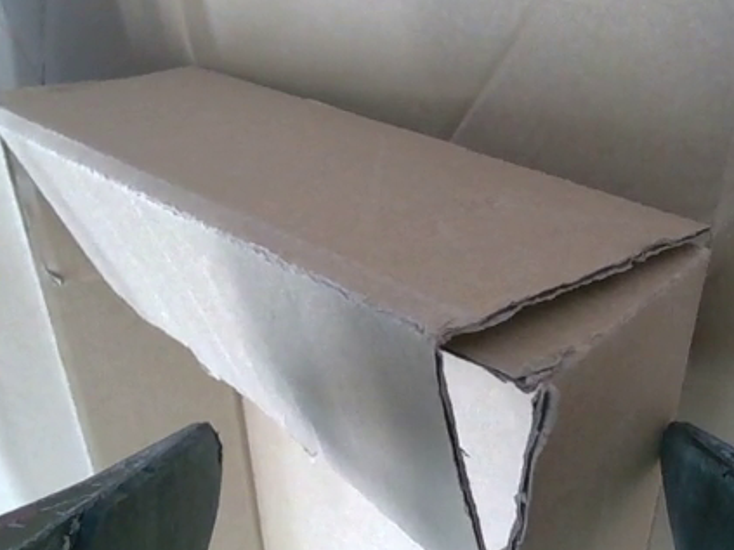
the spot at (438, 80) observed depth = 184 mm
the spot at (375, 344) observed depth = 109 mm
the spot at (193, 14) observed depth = 254 mm
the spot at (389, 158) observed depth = 160 mm
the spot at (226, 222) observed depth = 133 mm
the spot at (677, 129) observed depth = 140 mm
